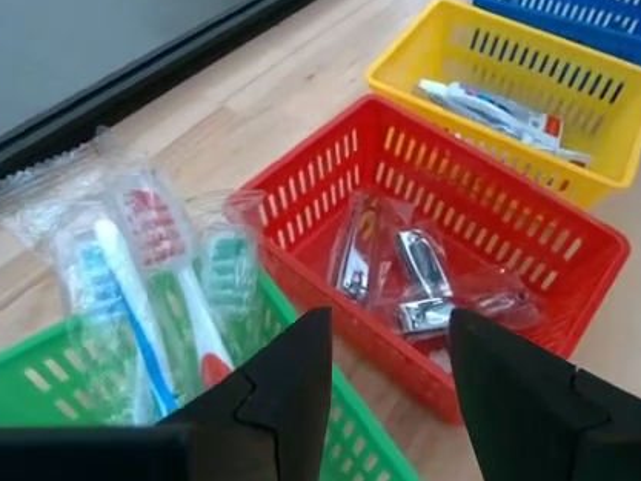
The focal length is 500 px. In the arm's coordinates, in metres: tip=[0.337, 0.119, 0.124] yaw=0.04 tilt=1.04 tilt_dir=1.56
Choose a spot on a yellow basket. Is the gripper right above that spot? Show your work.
Yellow basket: at (528, 72)
Spot straight below the gripper: (355, 459)
Offset right in the image ~ 0.120 m
Offset up in the image ~ 0.252 m
Image right, in the arm's axes = (cos(yaw), sin(yaw)) = (cos(0.04), sin(0.04)) = (0.999, 0.040)
Image up, in the arm's axes = (-sin(yaw), cos(yaw)) = (-0.040, 0.999)
Move = offset right * image right + offset up * image up = 0.120 * (0.999, 0.040) + 0.252 * (-0.040, 0.999) = (0.110, 0.257) m
Goal = tip + move = (0.337, 0.119) + (0.110, 0.257) = (0.447, 0.376) m
Length of the move = sqrt(0.110**2 + 0.257**2) = 0.280 m
Lined up (within 0.02 m)? 0.280 >= 0.02, so no
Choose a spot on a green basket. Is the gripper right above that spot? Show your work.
Green basket: at (36, 389)
Spot straight below the gripper: (355, 459)
Offset right in the image ~ -0.123 m
Offset up in the image ~ 0.023 m
Image right, in the arm's axes = (cos(yaw), sin(yaw)) = (cos(0.04), sin(0.04)) = (0.999, 0.040)
Image up, in the arm's axes = (-sin(yaw), cos(yaw)) = (-0.040, 0.999)
Move = offset right * image right + offset up * image up = -0.123 * (0.999, 0.040) + 0.023 * (-0.040, 0.999) = (-0.124, 0.018) m
Goal = tip + move = (0.337, 0.119) + (-0.124, 0.018) = (0.213, 0.137) m
Length of the move = sqrt((-0.124)**2 + 0.018**2) = 0.125 m
Lined up (within 0.02 m)? 0.125 >= 0.02, so no
